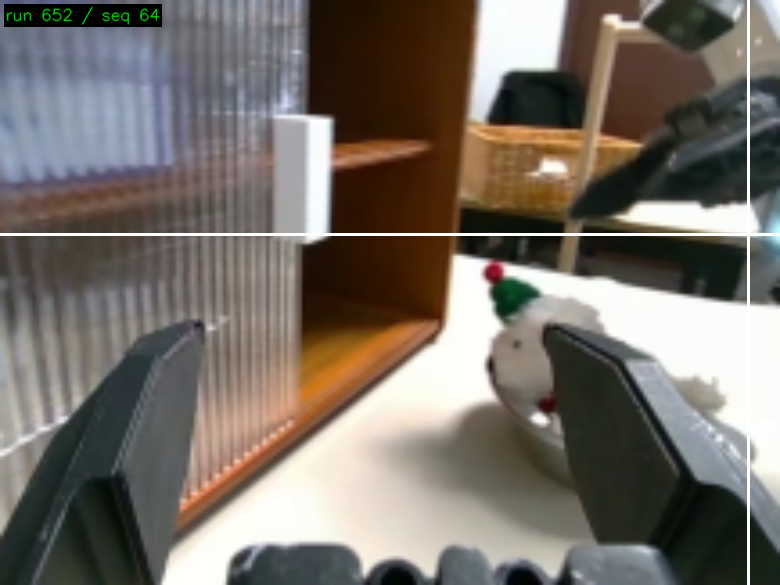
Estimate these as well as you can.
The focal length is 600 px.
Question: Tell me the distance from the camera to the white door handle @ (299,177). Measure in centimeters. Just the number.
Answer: 28.7

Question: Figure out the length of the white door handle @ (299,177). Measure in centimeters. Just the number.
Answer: 6.1

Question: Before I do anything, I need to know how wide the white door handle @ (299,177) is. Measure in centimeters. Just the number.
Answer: 2.8

